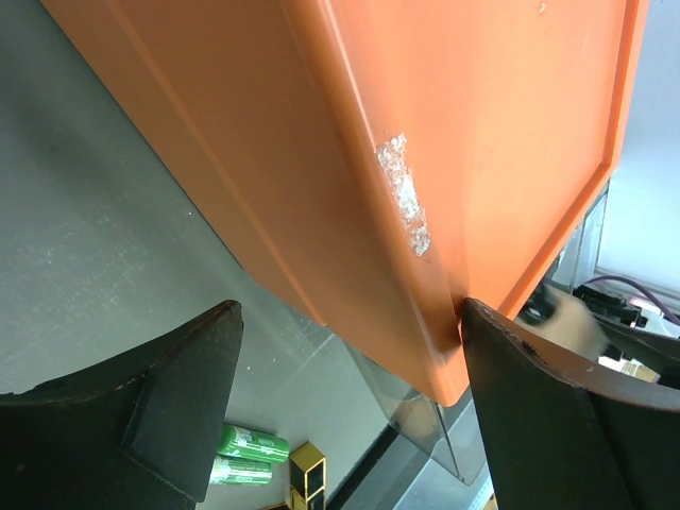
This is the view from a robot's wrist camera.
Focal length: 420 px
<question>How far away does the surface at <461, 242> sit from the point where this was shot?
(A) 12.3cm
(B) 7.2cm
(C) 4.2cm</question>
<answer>(A)</answer>
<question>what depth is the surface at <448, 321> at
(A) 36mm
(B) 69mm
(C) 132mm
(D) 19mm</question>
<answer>(C)</answer>
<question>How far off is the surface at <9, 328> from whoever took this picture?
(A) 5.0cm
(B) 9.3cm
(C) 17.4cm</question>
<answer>(C)</answer>
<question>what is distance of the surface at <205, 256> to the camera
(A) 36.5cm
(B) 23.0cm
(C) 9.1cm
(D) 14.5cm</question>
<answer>(B)</answer>
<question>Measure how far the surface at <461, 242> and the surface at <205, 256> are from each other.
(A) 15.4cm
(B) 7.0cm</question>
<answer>(A)</answer>
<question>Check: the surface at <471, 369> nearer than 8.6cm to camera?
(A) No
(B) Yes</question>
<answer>(A)</answer>
